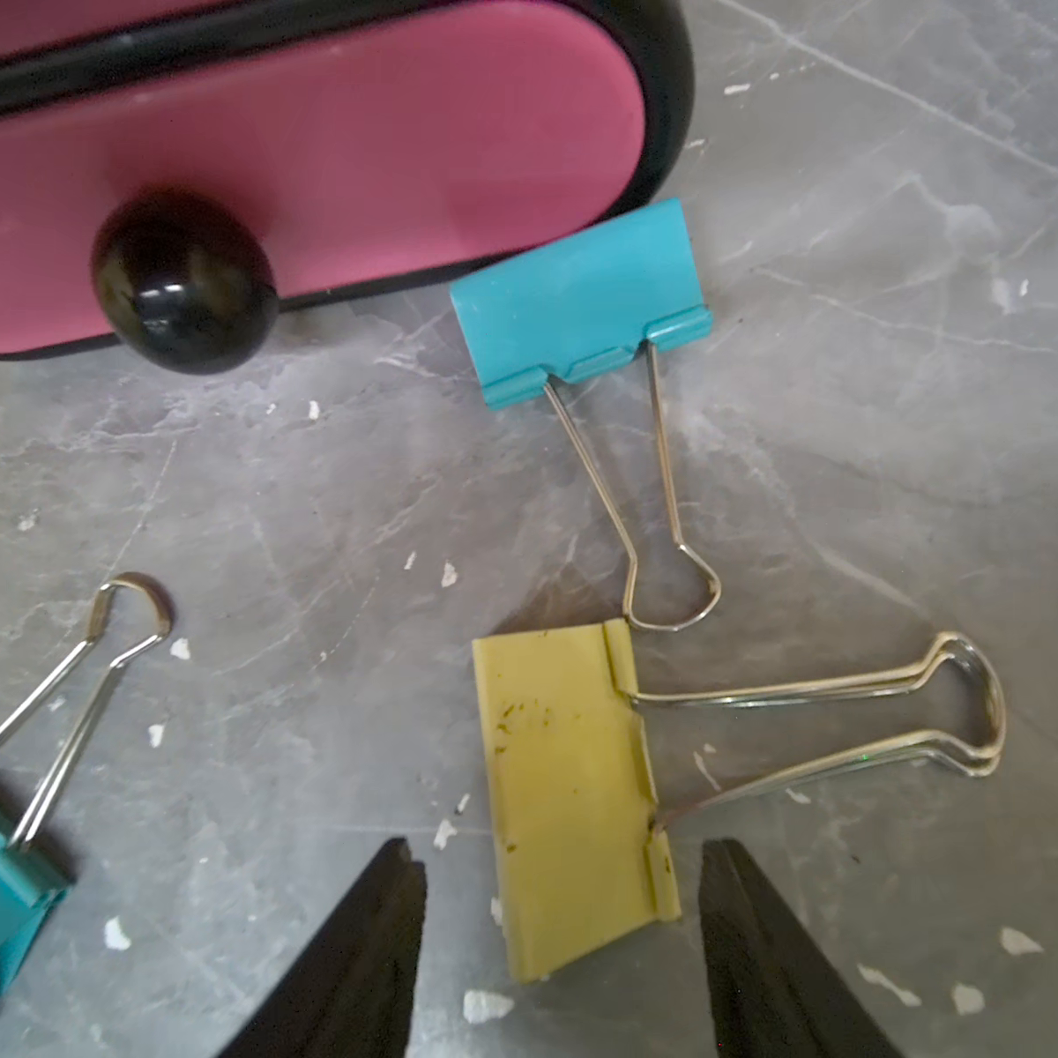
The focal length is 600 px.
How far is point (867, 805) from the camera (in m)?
0.113
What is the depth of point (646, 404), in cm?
13.5
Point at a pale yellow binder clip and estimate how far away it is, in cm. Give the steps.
Location: (577, 817)
Edge pixels: (491, 811), (1004, 740)
Size in the image = sqrt((1004 - 491)^2 + (811 - 740)^2) = 518 px
Real size ≈ 9.6 cm
Distance = focal length * real size / size in the image = 600 * 9.6 / 518 = 11.1 cm
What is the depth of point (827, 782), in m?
0.114
